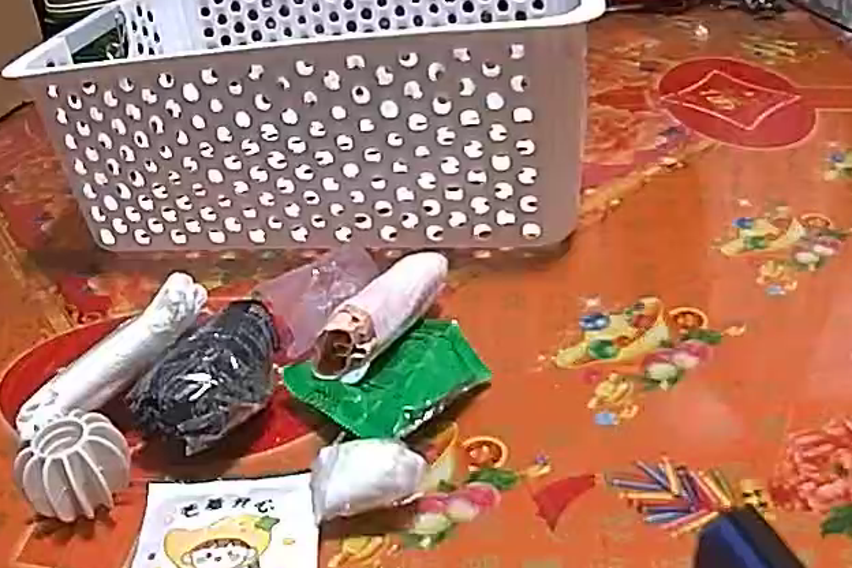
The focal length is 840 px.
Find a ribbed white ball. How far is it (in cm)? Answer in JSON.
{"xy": [74, 460], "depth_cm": 29.1}
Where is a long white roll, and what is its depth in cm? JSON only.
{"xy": [112, 358], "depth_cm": 32.9}
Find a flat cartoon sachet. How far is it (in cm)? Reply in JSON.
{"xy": [224, 556], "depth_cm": 26.9}
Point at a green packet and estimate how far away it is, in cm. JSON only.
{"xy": [392, 378], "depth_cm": 32.5}
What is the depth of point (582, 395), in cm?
32.3
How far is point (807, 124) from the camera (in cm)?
49.8
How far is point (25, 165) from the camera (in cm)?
65.2
